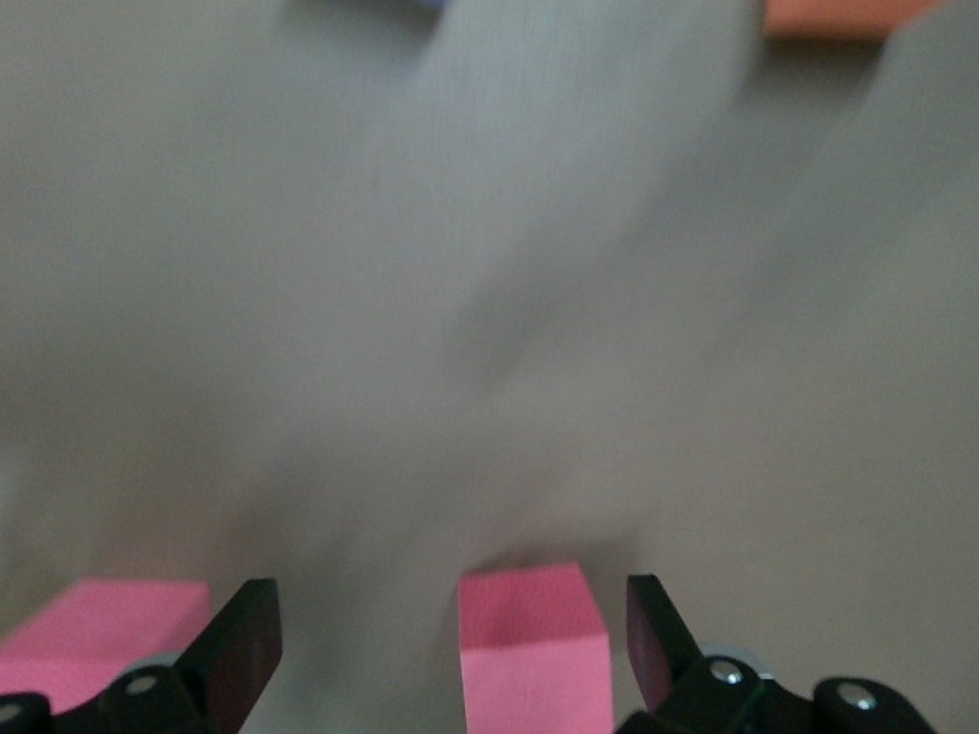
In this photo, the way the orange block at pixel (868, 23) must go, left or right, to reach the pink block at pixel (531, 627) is left.
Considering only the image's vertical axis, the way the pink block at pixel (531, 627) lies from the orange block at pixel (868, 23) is down.
